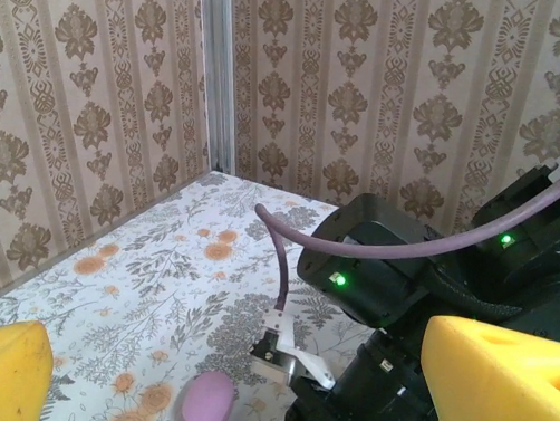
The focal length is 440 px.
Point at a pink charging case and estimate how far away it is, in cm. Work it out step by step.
Pixel: (206, 404)
Opposite edges: (181, 396), (230, 413)
Span in pixels = √((230 - 181)² + (413 - 396)²) = 52 px
Physical span ≈ 4.7 cm
Distance from the camera = focal length × physical span / span in pixels = 440 × 4.7 / 52 = 39.8 cm
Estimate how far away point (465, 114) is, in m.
0.619
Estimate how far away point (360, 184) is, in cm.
76.4
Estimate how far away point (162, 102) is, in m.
0.764
